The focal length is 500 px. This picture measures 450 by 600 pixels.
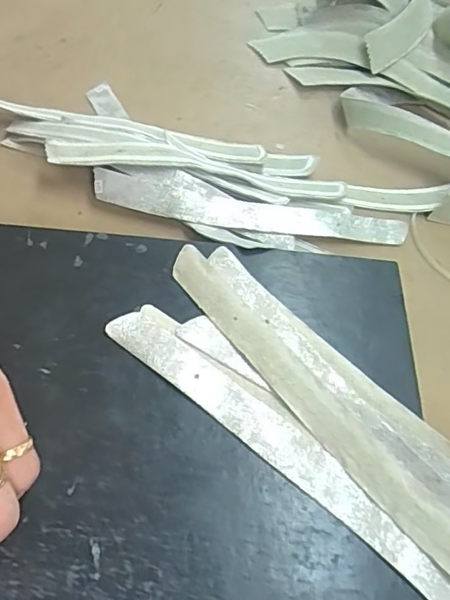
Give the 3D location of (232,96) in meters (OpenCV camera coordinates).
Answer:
(0.005, -0.151, 0.360)

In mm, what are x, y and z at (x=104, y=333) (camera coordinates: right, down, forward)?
(-57, 15, 235)

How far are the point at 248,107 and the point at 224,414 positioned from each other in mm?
232

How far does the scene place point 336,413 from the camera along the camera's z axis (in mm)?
222

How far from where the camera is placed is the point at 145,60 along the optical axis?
1.209 feet

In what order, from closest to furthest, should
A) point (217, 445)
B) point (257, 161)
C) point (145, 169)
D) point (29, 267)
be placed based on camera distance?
point (217, 445) < point (29, 267) < point (145, 169) < point (257, 161)

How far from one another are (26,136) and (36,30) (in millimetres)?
129

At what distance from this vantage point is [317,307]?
25.8 centimetres

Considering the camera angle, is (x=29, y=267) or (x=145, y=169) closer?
(x=29, y=267)

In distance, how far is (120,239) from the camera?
0.263m

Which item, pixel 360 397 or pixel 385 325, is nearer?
pixel 360 397

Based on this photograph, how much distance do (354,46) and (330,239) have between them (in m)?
0.183

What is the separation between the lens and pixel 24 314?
235 mm

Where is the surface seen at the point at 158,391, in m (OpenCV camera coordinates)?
(-0.030, 0.040, 0.227)

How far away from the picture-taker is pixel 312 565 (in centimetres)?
20.3

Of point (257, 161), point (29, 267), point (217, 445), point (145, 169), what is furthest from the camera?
point (257, 161)

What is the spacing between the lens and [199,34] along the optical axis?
39.2 cm

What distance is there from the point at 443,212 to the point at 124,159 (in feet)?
0.657

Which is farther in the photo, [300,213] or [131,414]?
[300,213]

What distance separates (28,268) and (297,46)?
0.281 metres

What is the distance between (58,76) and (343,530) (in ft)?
1.100

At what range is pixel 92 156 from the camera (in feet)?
0.939

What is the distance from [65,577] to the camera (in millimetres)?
190
